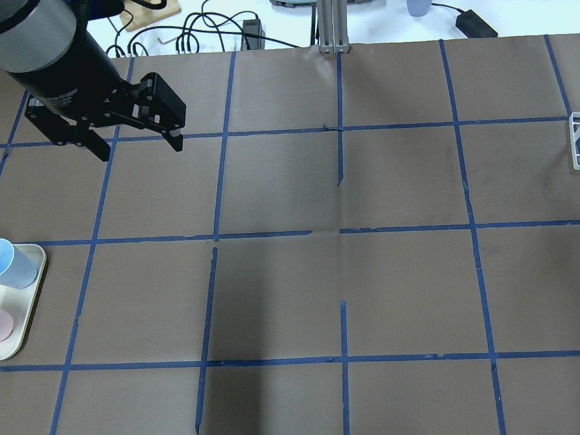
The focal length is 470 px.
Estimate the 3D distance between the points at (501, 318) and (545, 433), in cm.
18.7
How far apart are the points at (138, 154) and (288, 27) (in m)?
0.53
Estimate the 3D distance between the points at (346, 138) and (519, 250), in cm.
40.6
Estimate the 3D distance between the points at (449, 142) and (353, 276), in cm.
34.7
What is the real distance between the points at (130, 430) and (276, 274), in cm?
34.8
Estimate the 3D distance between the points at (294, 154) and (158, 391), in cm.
51.3
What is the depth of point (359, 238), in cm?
87.3
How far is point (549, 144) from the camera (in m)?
0.94
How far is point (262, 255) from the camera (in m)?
0.87
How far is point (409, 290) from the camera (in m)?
0.83
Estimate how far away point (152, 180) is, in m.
0.95
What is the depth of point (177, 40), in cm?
117.3
